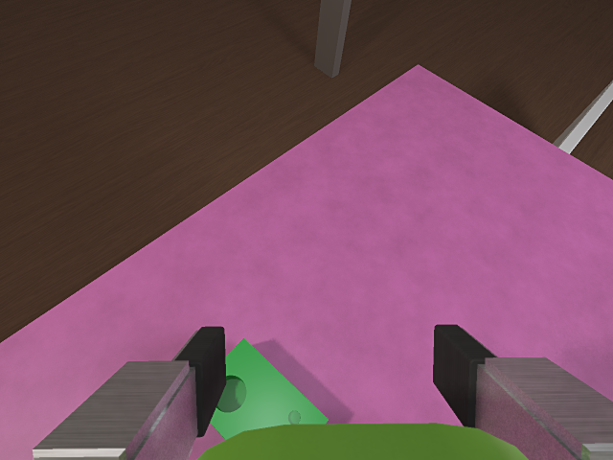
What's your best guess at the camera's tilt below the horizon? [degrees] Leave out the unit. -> 59
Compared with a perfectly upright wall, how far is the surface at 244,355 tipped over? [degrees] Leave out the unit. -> 90
